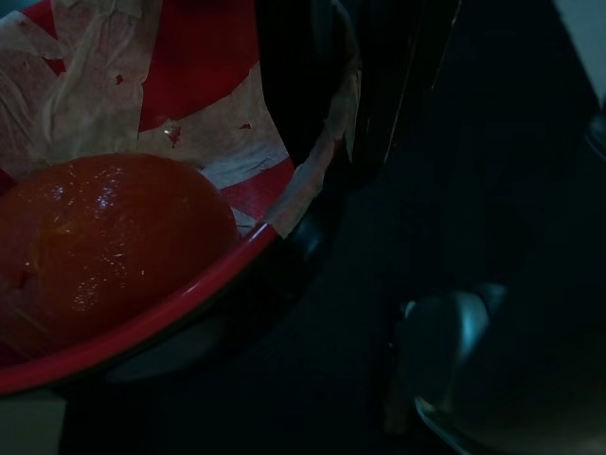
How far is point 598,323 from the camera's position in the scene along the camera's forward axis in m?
0.096

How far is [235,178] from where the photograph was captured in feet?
0.422

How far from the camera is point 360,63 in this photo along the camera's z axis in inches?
2.55

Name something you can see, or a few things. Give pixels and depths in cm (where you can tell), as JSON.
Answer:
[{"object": "round red fruit", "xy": [104, 237], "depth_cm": 9.1}, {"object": "red-rimmed bowl", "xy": [181, 314]}]

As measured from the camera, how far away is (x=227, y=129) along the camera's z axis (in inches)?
5.37

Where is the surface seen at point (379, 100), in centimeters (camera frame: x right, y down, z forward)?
(1.4, -2.3, 7.1)

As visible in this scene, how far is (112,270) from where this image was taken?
0.287 feet

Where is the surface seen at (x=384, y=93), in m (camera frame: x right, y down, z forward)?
(0.015, -0.024, 0.070)

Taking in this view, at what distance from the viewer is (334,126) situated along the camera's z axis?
0.068 meters

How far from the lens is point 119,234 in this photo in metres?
0.091

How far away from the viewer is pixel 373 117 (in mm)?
74
